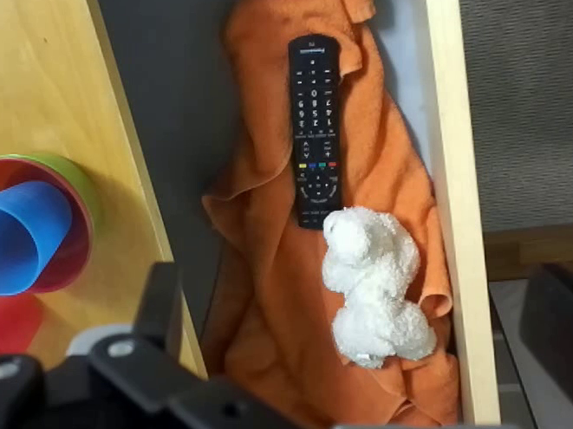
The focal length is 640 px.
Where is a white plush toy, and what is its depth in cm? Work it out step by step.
Position in the image: (369, 265)
Opposite edges: (357, 207), (388, 355)
Span in pixels = √((388 - 357)² + (355 - 207)²) = 151 px
Physical span ≈ 15.7 cm
Distance from the camera = focal length × physical span / span in pixels = 640 × 15.7 / 151 = 66.5 cm
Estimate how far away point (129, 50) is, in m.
0.730
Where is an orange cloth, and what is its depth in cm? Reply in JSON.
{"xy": [273, 308], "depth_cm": 77.7}
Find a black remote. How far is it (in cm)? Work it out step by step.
Position in the image: (312, 50)
Opposite edges: (313, 35), (317, 229)
Span in pixels = √((317 - 313)² + (229 - 35)²) = 194 px
Physical span ≈ 20.9 cm
Distance from the camera = focal length × physical span / span in pixels = 640 × 20.9 / 194 = 68.9 cm
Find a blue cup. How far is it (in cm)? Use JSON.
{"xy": [7, 256], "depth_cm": 51.5}
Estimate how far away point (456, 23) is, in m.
0.487
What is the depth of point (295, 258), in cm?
74.0
